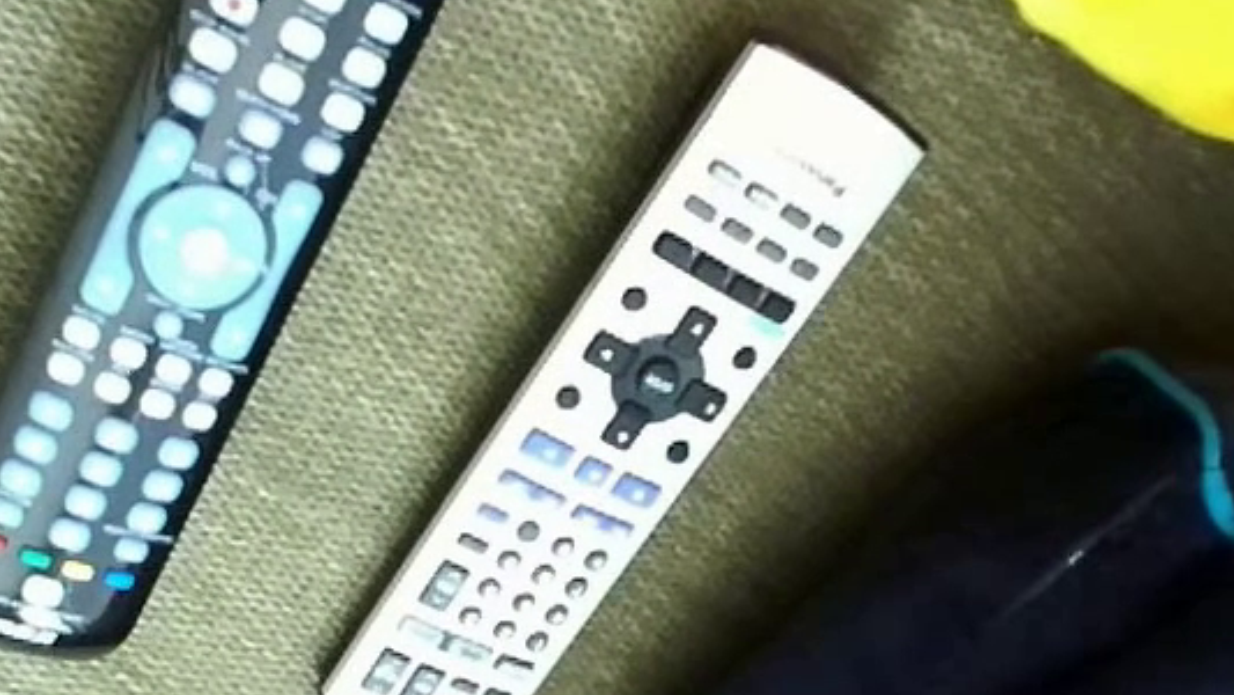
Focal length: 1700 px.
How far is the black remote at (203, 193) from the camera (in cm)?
32.7
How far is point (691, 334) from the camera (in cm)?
38.6
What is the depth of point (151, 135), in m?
0.328
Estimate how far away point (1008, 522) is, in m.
0.400
